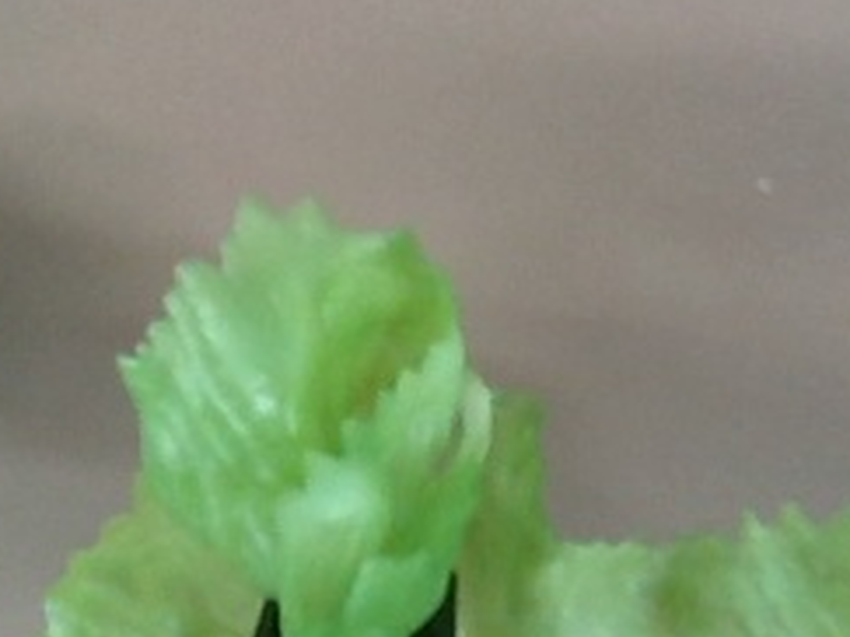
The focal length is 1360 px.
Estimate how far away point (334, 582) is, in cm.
12.8
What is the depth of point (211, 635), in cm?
13.9
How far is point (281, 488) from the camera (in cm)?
13.4
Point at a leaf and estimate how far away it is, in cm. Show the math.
Position in the image: (330, 446)
Edges: (202, 264), (447, 591)
Apparent size = √((447 - 202)² + (591 - 264)²) = 409 px
Physical size ≈ 4.1 cm
Depth = focal length × physical size / apparent size = 1360 × 4.1 / 409 = 13.6 cm
